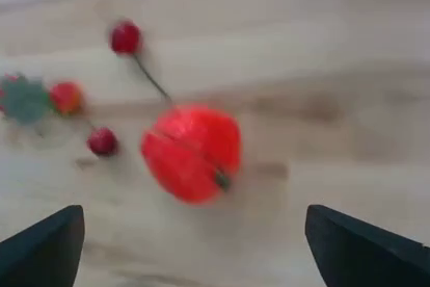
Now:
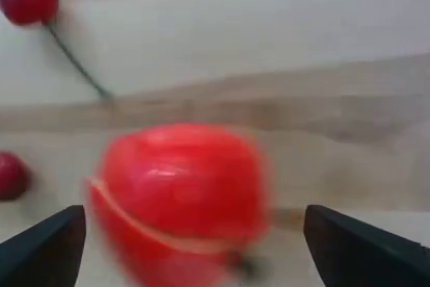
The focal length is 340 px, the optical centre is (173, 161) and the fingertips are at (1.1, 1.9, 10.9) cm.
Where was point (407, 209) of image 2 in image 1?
[349, 163]
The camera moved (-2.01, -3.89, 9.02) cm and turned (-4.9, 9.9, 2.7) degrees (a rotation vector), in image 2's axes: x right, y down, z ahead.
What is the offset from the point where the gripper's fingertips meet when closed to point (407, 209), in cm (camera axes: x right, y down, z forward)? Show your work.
Same point in image 1: (349, 163)
Lens distortion: small
Corrected for the turn = (349, 163) rotated by (4.9, -9.9, -2.7) degrees = (280, 128)
Shift in x = 280 - 407 = -127 px
Pixels from centre = 280 - 173 = 107 px
Depth = (focal length * move right - pixels from centre * move ahead) / shift = (340 * (-2.01) - 107 * 9.02) / (-127) = (-683.4 - 965.14) / (-127) = -1648.54 / (-127) = 13.0 cm
Right of the camera ~ 9.1 cm
Down from the camera ~ 1.9 cm
Offset = (right, down, depth) - fingertips = (9.1, 1.9, 13.0) - (1.1, 1.9, 10.9) = (8.0, 0.0, 2.1) cm
Between the fingers? no
